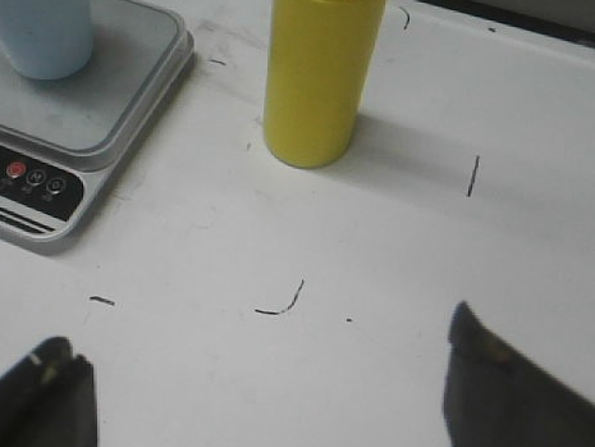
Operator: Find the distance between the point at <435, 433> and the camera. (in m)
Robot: Close to 0.360m.
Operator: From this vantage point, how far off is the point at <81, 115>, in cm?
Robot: Its depth is about 39.8cm.
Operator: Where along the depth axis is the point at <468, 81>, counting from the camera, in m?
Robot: Close to 0.507m.
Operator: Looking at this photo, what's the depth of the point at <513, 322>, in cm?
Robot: The point at <513, 322> sits about 40.1cm away.
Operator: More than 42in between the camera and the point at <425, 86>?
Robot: no
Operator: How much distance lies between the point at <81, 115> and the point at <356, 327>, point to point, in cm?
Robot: Close to 22.0cm.
